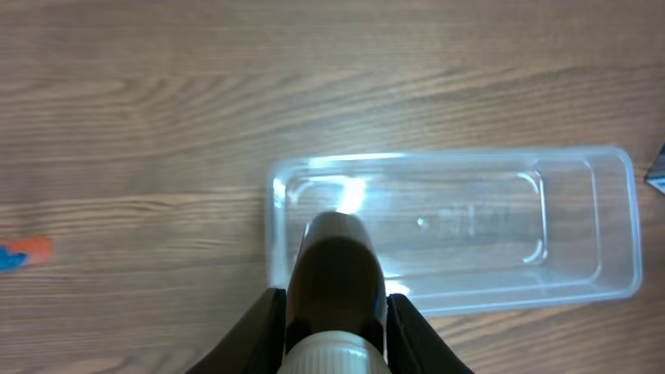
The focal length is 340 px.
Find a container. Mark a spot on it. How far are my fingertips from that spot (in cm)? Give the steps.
Where the fingertips would meet: at (330, 307), depth ≈ 9.5 cm
Container: at (504, 226), depth ≈ 38.5 cm
Forward = object depth - fingertip depth = 38.5 - 9.5 = 29.0 cm
Right of the fingertips ≈ 19.7 cm
Down from the fingertips ≈ 1.1 cm
Total distance = sqrt(forward^2 + right^2 + down^2) = sqrt(29.0^2 + 19.7^2 + 1.1^2) = 35.1 cm
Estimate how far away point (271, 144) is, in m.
0.362
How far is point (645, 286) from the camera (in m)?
0.401
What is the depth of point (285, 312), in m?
0.090
